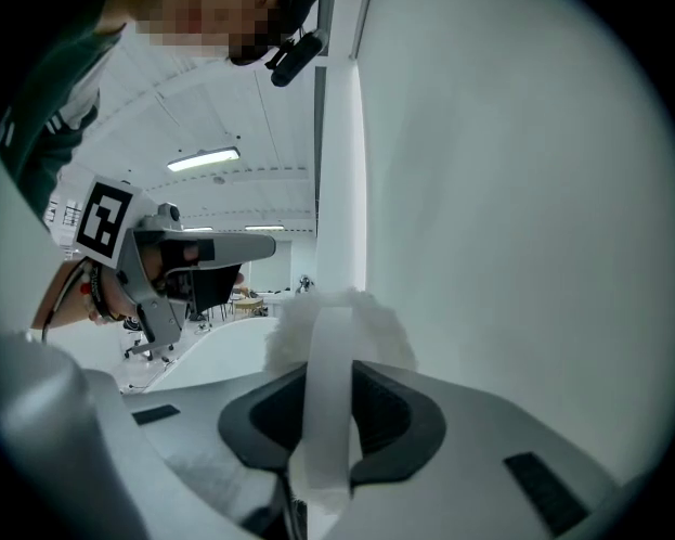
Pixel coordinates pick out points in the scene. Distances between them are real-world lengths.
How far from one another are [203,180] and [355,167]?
10.328 ft

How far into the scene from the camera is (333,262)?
0.569m

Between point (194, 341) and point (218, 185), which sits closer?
point (194, 341)

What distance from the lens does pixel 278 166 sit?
2.261 metres

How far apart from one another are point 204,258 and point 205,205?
450.4 centimetres

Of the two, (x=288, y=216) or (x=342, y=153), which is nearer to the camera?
(x=342, y=153)

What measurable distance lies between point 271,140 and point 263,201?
70.52 inches

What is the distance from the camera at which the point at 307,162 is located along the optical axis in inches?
87.19

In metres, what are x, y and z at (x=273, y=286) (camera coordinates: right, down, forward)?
(-1.955, 0.506, 4.805)

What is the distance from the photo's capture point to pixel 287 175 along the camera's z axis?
2379mm

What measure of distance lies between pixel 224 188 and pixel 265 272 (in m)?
2.724

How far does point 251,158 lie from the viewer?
2018 millimetres

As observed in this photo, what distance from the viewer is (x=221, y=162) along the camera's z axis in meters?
1.948

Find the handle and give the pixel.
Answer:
(326, 397)

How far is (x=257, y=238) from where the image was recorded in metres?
0.148

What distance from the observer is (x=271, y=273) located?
4.809 metres

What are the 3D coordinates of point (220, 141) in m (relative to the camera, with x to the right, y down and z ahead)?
(-1.514, -1.691, 1.567)

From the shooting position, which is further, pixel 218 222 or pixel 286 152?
pixel 218 222
